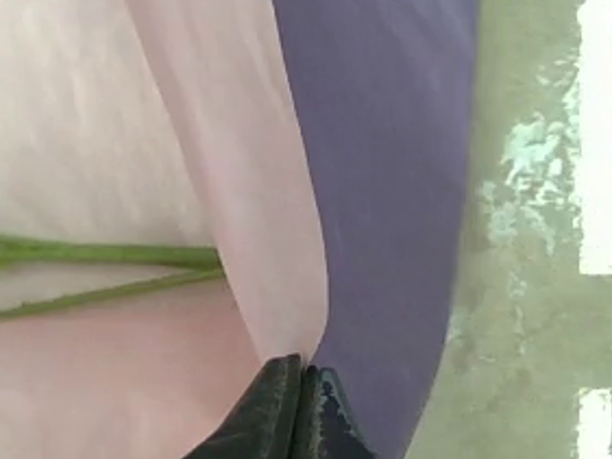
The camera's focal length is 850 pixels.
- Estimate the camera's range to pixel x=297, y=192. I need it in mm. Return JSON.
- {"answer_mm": 191}
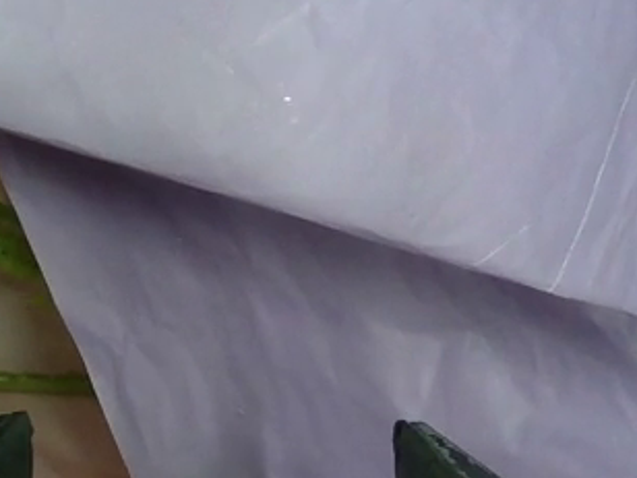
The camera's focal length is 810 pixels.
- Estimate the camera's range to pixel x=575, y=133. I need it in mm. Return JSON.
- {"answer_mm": 193}
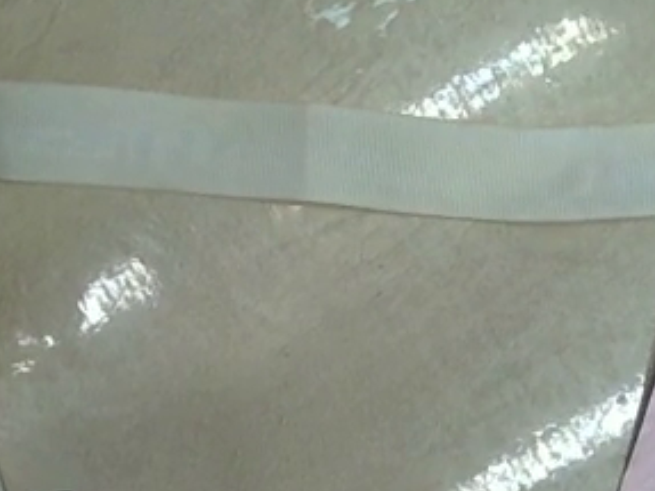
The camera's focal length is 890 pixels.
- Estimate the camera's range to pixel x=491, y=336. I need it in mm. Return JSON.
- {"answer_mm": 240}
